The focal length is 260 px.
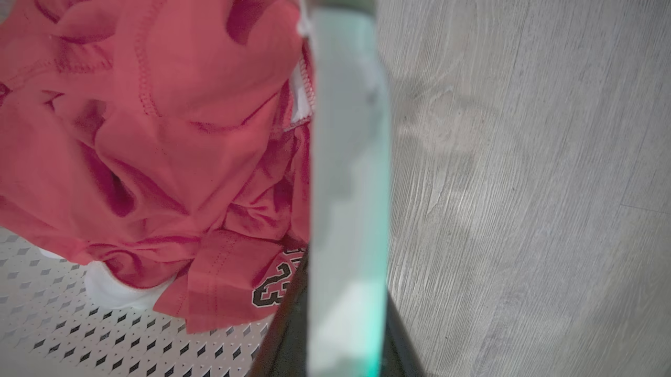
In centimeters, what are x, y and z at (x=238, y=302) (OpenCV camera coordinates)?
(-6.2, 7.5, 16.7)

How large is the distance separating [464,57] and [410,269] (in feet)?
0.987

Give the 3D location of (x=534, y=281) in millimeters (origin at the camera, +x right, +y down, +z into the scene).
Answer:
(292, 139, 367)

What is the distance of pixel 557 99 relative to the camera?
1.078 feet

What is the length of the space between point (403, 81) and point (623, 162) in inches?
12.48

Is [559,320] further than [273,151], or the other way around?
[559,320]

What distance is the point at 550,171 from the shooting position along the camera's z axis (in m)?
0.342

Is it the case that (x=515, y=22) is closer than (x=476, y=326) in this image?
Yes

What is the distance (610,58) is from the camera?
1.032 ft

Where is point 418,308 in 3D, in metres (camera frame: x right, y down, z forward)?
(0.127, 0.185, 0.387)

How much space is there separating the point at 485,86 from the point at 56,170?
1.402 feet

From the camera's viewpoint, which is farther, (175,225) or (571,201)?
(571,201)

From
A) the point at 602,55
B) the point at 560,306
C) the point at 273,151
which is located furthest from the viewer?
the point at 560,306

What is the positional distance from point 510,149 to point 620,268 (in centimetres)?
24.5

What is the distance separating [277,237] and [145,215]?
7.9 cm

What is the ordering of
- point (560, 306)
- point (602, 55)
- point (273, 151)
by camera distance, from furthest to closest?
1. point (560, 306)
2. point (602, 55)
3. point (273, 151)

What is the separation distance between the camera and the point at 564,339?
1.235 ft

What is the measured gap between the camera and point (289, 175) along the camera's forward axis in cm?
16.7

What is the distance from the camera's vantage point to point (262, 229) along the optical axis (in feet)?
0.561

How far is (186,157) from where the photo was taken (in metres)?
0.135

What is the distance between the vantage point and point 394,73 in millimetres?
346

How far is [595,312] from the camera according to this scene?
0.365 metres

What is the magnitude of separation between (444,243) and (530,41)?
290mm
